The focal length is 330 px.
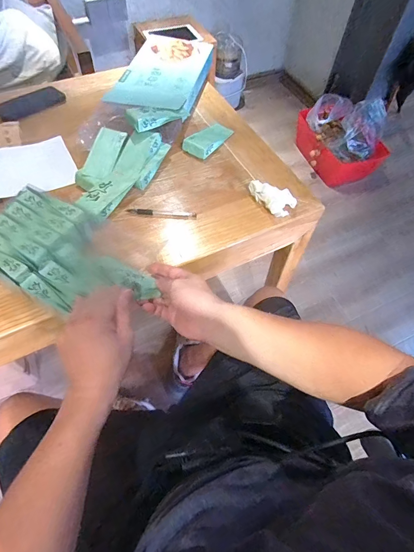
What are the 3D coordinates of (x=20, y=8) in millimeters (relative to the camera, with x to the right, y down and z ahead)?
(-676, -971, 1194)

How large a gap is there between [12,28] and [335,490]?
1581 millimetres

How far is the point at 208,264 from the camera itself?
623mm

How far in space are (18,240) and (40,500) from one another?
0.380m

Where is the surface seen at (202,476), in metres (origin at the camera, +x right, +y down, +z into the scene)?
(-0.006, 0.236, 0.387)

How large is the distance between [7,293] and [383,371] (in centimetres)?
56.1

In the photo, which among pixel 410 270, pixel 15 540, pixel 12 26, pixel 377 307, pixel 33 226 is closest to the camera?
pixel 15 540

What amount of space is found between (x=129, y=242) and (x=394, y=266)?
174.1 cm

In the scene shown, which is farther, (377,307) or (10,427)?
(377,307)

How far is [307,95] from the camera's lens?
238.0 cm

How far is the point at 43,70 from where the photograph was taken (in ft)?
4.174

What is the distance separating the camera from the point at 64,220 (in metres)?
0.556

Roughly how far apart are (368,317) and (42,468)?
1.565m

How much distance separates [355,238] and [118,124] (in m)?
1.545

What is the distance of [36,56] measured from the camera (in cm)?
123.4

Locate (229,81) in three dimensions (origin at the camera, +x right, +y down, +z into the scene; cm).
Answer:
(14.2, -125.4, 211.8)

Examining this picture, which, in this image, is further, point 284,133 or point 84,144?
point 284,133

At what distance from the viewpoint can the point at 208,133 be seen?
761 mm

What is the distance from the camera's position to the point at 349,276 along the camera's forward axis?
1.627 metres

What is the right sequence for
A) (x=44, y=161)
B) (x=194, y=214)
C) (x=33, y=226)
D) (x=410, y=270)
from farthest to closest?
1. (x=410, y=270)
2. (x=44, y=161)
3. (x=194, y=214)
4. (x=33, y=226)

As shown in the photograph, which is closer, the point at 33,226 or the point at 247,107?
the point at 33,226

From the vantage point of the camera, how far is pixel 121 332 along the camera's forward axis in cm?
41.2

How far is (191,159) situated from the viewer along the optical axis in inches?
29.15
